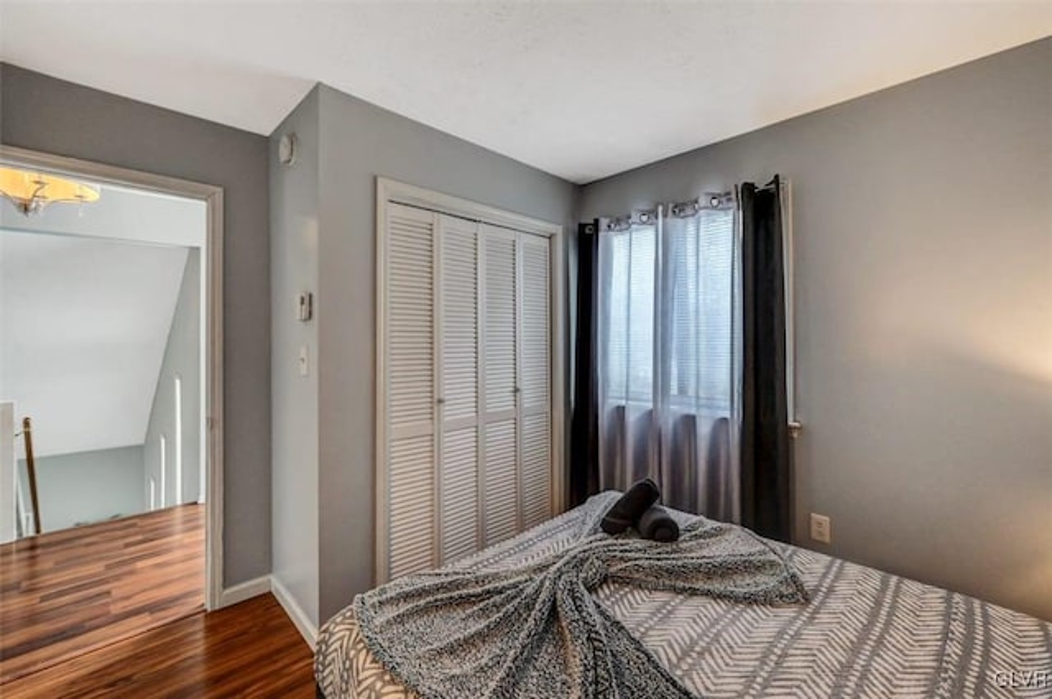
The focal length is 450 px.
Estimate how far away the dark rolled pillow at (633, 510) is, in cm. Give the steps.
Edges: (653, 481), (607, 534)
Physical size ~ 28.2 cm
Size in pixels = sqrt((653 - 607)**2 + (534 - 481)**2) = 70 px
Depth = focal length * physical size / size in pixels = 450 * 28.2 / 70 = 181.3 cm
